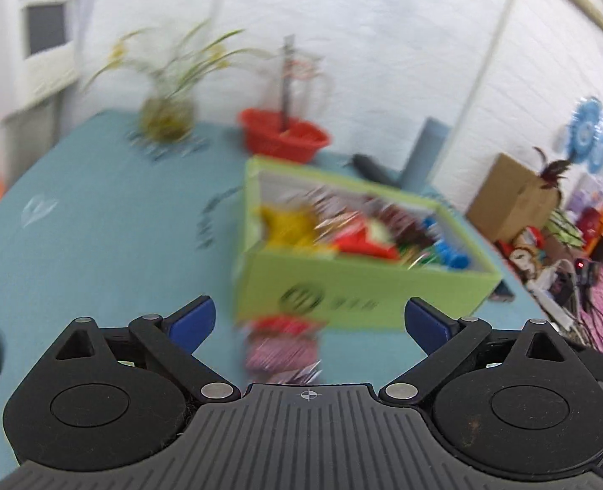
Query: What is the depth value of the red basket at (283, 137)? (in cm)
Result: Looks like 52.0 cm.
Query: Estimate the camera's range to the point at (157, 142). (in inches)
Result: 19.5 in from the camera.
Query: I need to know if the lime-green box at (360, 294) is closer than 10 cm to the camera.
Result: no
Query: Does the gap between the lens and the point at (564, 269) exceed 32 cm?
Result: yes
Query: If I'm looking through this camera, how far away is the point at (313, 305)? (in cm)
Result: Its depth is about 26.8 cm.
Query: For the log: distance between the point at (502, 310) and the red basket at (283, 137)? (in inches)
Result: Looks like 18.5 in.
